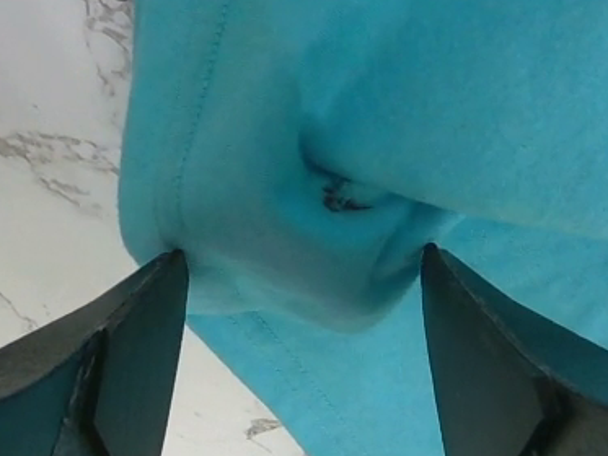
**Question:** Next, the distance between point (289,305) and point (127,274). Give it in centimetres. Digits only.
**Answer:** 5.6

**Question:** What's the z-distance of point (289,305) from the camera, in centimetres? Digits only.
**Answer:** 16.0

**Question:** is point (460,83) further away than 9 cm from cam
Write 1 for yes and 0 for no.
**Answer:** 1

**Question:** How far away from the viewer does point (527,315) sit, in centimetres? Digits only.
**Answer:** 10.3

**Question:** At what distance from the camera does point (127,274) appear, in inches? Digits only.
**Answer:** 7.4

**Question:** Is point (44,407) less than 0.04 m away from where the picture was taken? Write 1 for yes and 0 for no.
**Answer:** 0

